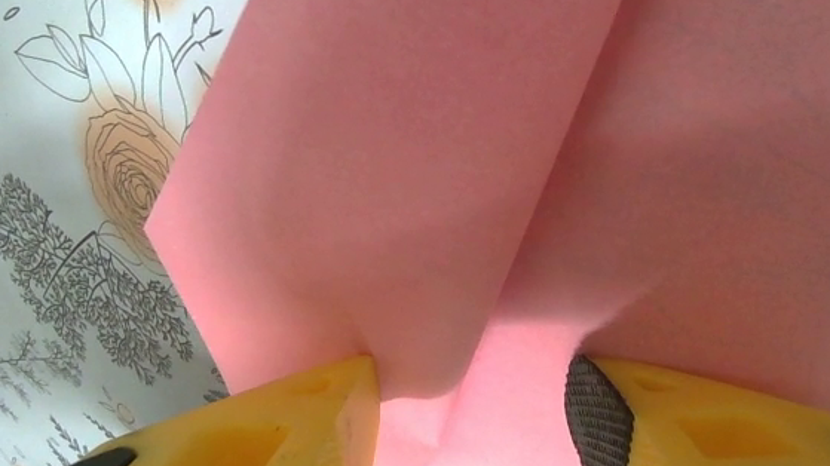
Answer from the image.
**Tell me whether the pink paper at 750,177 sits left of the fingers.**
No.

